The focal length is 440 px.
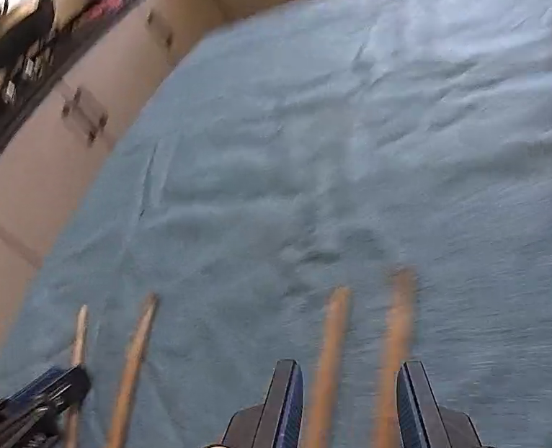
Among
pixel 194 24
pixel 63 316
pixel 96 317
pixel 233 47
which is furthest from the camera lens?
pixel 194 24

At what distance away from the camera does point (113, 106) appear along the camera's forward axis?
3.860ft

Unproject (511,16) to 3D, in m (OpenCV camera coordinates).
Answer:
(0.180, -0.173, 0.290)

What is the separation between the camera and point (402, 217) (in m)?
0.219

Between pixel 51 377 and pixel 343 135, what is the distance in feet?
0.834

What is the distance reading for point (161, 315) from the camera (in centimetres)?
26.6

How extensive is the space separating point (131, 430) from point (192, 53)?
48.9 cm

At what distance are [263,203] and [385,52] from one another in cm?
16.5

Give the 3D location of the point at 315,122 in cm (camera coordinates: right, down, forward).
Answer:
(2.7, -7.3, 31.2)

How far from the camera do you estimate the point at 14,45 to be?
3.565ft

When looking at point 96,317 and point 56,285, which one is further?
point 56,285

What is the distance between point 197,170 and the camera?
1.151ft

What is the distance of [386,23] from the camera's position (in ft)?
1.198

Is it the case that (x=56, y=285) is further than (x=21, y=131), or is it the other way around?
(x=21, y=131)

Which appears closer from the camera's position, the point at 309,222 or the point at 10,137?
the point at 309,222

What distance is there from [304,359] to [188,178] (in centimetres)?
20.2

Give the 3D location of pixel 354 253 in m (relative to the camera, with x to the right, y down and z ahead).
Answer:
(0.040, 0.015, 0.221)

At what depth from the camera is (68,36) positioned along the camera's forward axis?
129.9 centimetres

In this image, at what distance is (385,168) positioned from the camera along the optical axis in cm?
24.8

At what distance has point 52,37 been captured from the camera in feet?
3.934

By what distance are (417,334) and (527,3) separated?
29.9 centimetres

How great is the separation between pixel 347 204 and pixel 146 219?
0.176 meters

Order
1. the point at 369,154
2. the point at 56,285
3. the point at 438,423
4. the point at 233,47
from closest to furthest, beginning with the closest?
the point at 438,423 < the point at 369,154 < the point at 56,285 < the point at 233,47
